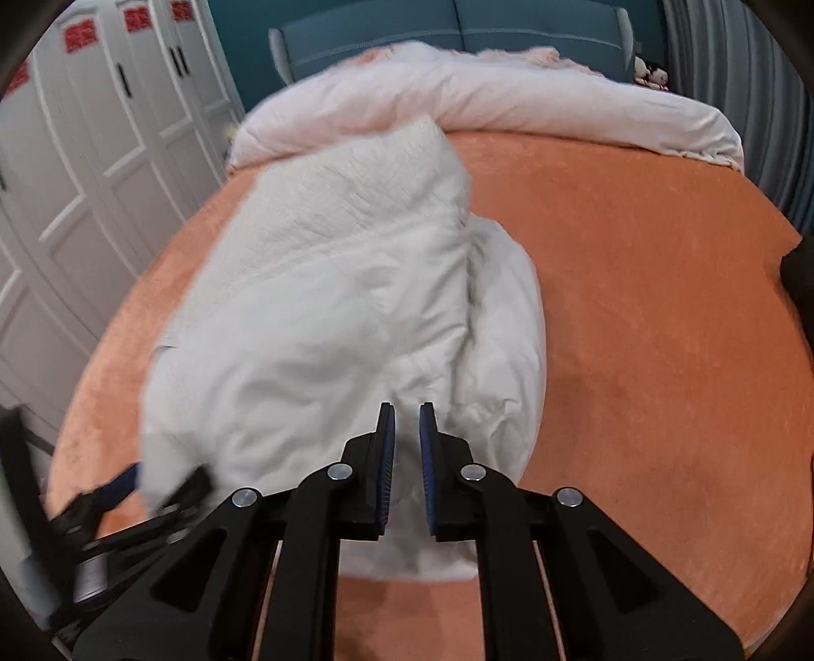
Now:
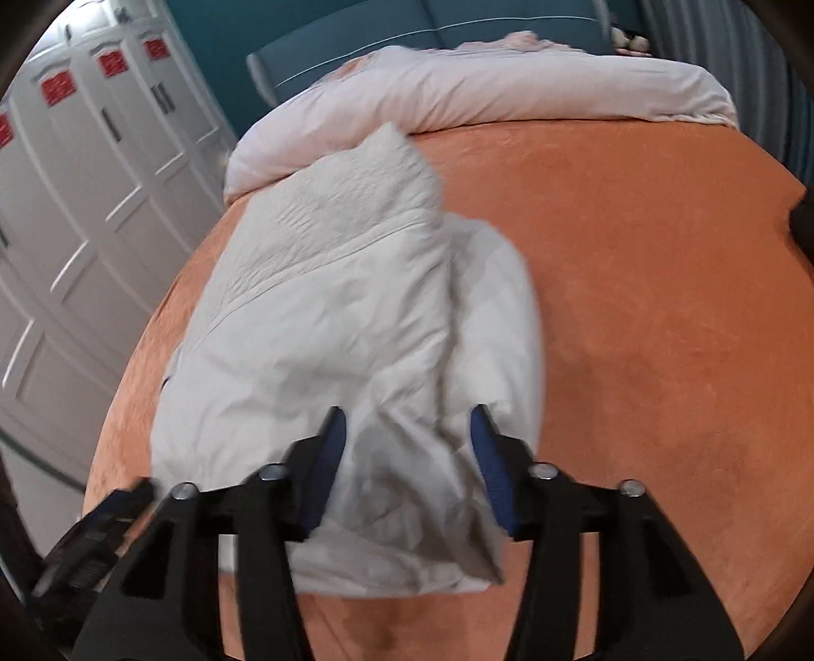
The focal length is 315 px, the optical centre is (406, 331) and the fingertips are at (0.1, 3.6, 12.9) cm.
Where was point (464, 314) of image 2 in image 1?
[480, 312]
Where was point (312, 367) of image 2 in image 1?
[331, 351]
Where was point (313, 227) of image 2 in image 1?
[339, 209]
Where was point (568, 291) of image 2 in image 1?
[566, 302]
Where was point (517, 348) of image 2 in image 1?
[528, 351]
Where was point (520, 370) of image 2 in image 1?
[529, 372]
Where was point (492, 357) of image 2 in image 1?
[506, 356]
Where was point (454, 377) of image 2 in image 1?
[467, 371]
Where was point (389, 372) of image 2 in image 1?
[407, 361]
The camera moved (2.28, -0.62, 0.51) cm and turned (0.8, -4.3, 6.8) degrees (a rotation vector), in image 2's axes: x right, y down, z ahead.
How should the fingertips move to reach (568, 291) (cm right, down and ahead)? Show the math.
Match in image 1: (566, 302)
Lens distortion: large, but it has little effect on this depth
Corrected for the turn = (566, 302) rotated by (-0.8, 4.3, -6.8) degrees = (592, 284)
Disparity in x = 592 - 568 = 24 px
Pixels from centre = 592 - 406 = 186 px
Depth = (focal length * move right - pixels from centre * move ahead) / disparity = (315 * 2.28 - 186 * 0.51) / 24 = (718.2 - 94.86) / 24 = 623.34 / 24 = 26.0 cm
Right of the camera ~ 14.8 cm
Down from the camera ~ -3.7 cm
From the fingertips = (right, down, depth) - fingertips = (14.8, -3.7, 26.0) - (0.1, 3.6, 12.9) = (14.7, -7.3, 13.1) cm
Between the fingers? no
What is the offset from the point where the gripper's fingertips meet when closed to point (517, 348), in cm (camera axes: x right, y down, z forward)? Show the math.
Match in image 1: (528, 351)
Lens distortion: too large to triangulate
Estimated depth ~ 14.3 cm
Right of the camera ~ 5.2 cm
Down from the camera ~ 0.8 cm
From the fingertips = (right, down, depth) - fingertips = (5.2, 0.8, 14.3) - (0.1, 3.6, 12.9) = (5.1, -2.8, 1.4) cm
Between the fingers? no
